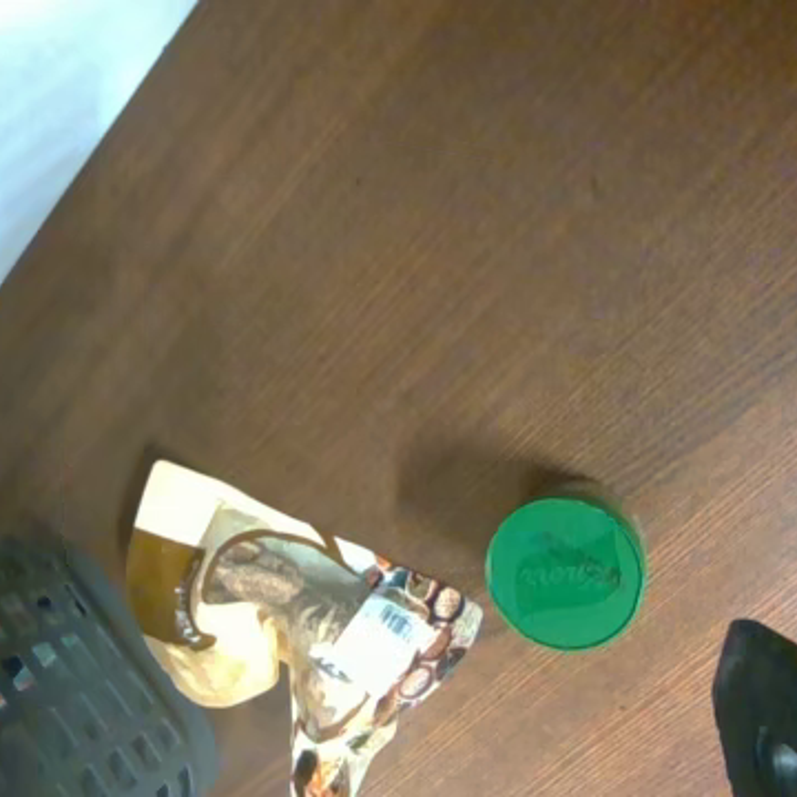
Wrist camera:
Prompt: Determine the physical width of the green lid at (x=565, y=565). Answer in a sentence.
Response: Side to side, the width of the green lid at (x=565, y=565) is about 0.065 m.

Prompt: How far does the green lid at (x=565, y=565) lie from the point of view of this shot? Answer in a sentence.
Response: As far as I can tell, the green lid at (x=565, y=565) is 0.306 m from the camera.

